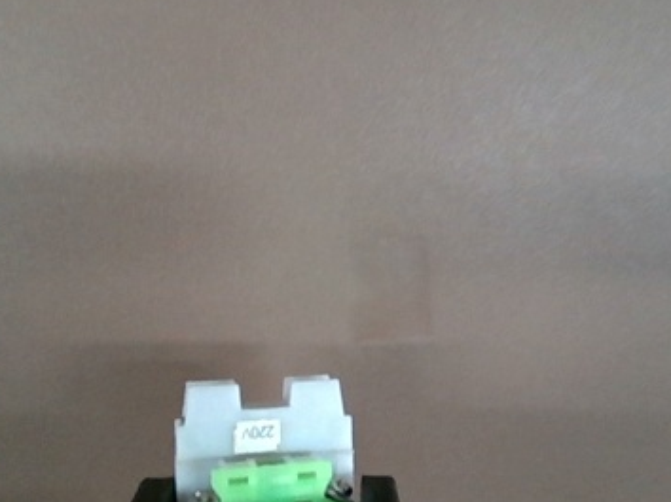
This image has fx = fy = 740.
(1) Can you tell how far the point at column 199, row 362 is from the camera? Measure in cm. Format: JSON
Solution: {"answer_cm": 20.9}
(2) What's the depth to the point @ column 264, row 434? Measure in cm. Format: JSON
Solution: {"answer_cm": 15.6}
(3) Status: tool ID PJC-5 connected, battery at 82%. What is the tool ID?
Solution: The tool ID is PJC-5.
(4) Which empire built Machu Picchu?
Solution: Machu Picchu was built by the Inca Empire.
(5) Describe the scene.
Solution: A plain brownish surface fills most of the view, with soft bands of light and shadow across it. At the bottom edge is a pale grey, notched part with a small white label and a bright green piece below it. Small black parts show on either side.
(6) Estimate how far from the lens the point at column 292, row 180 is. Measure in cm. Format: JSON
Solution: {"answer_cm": 20.6}
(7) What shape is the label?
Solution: The label is rectangular.
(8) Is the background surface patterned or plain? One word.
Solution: Plain
